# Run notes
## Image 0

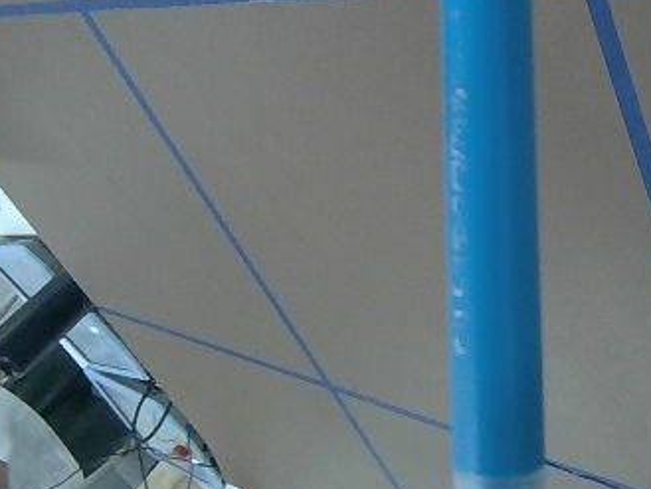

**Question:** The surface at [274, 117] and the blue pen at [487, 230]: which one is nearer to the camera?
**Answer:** The blue pen at [487, 230], I think.

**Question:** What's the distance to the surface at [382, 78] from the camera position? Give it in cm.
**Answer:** That's 48.8 cm.

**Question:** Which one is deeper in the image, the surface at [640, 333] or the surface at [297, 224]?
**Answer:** It would be the surface at [297, 224].

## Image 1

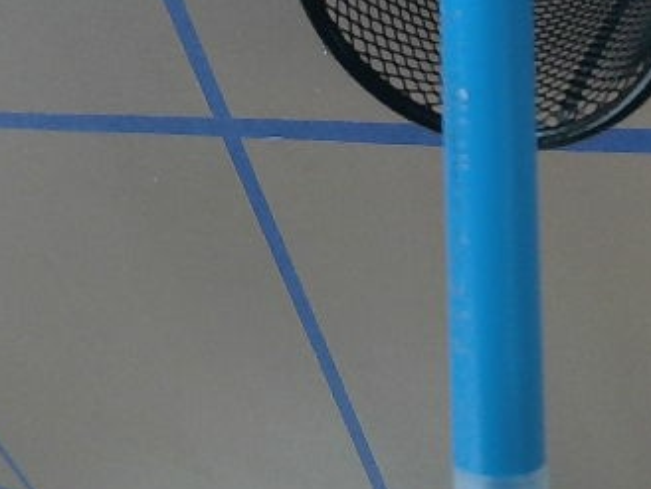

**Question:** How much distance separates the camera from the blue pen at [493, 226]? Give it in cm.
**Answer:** 13.5 cm.

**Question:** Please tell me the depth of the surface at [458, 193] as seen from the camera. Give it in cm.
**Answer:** It's about 13.7 cm away.

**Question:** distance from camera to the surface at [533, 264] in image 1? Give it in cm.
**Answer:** Somewhere near 13.8 cm.

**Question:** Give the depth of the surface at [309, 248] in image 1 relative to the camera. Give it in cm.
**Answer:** Close to 43.6 cm.

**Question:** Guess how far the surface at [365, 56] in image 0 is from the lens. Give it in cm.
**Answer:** 48.4 cm from the camera.

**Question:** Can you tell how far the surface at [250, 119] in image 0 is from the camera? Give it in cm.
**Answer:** I'd estimate 60.7 cm.

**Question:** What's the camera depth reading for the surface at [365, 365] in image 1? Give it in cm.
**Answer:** I'd estimate 47.6 cm.

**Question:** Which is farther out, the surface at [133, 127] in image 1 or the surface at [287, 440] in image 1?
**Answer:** The surface at [287, 440] in image 1, by depth.

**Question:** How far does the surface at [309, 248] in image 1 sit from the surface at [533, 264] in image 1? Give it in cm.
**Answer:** Estimated: 30.0 cm.

